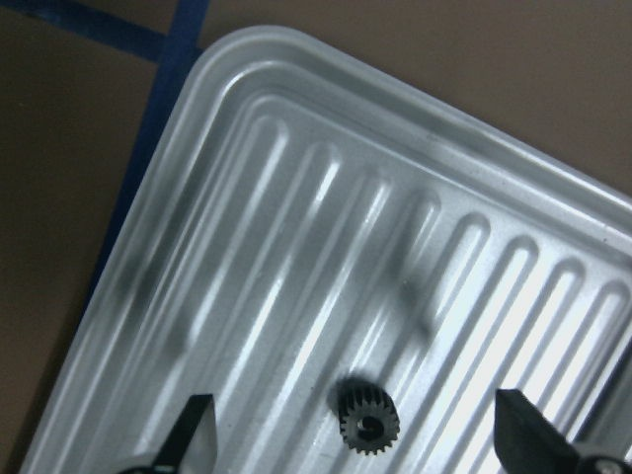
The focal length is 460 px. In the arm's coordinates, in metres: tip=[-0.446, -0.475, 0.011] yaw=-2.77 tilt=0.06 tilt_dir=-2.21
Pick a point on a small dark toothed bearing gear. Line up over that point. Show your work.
Small dark toothed bearing gear: at (367, 414)
Going straight down, the gripper lands at: (349, 392)
Gap right in the picture ≈ 0.006 m
Gap up in the picture ≈ -0.006 m
Picture right, in the arm's axes = (cos(yaw), sin(yaw)) = (cos(-2.77), sin(-2.77)) = (-0.932, -0.363)
Picture up, in the arm's axes = (-sin(yaw), cos(yaw)) = (0.363, -0.932)
Move = gap right × picture right + gap up × picture up = 0.006 × (-0.932, -0.363) + (-0.006) × (0.363, -0.932) = (-0.008, 0.003) m
Goal = tip + move = (-0.446, -0.475) + (-0.008, 0.003) = (-0.454, -0.472) m
Distance to move = √((-0.008)² + 0.003²) = 0.009 m
Lined up before moving (within 0.02 m)? 0.009 < 0.02, so yes
